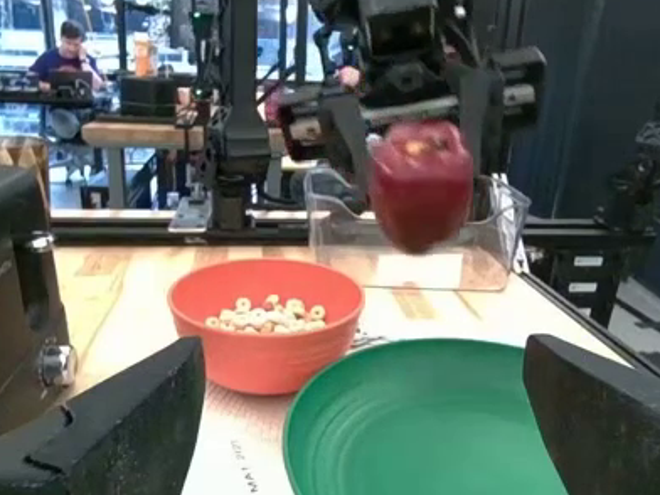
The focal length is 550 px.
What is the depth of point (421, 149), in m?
0.281
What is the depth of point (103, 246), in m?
0.721
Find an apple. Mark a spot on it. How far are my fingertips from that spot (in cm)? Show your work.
Where the fingertips would meet: pixel (367, 362), depth ~ 11.0 cm
Apple: pixel (421, 186), depth ~ 27.7 cm
Ahead = object depth - fingertip depth = 27.7 - 11.0 = 16.7 cm
Right of the fingertips ~ 4.3 cm
Down from the fingertips ~ -6.0 cm
Total distance = sqrt(ahead**2 + right**2 + down**2) = sqrt(16.7**2 + 4.3**2 + (-6.0)**2) = 18.3 cm
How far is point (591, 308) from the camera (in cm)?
89.2
